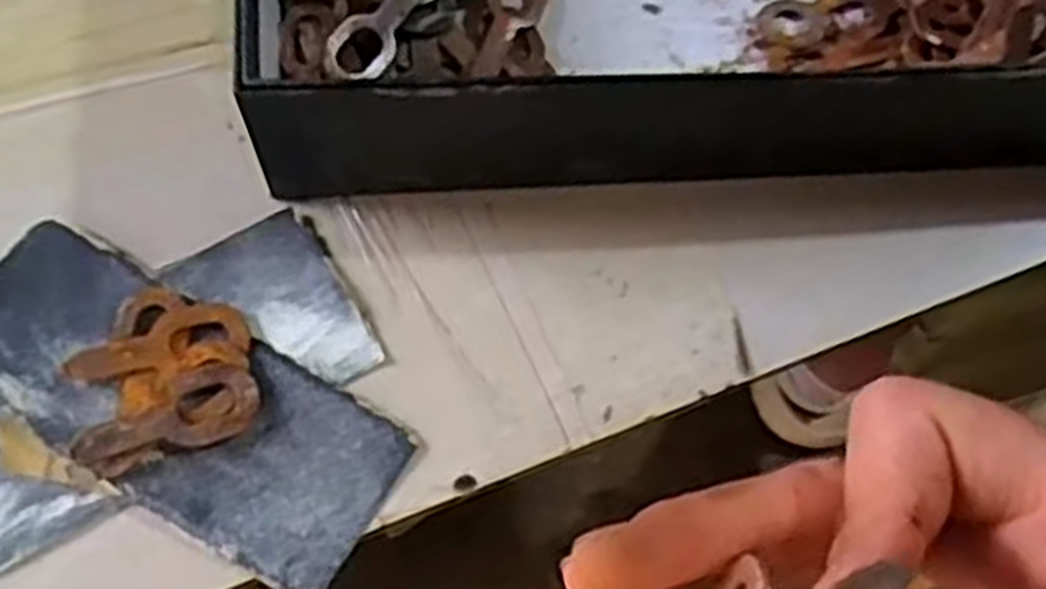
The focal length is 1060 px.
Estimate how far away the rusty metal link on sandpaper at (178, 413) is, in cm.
30.4
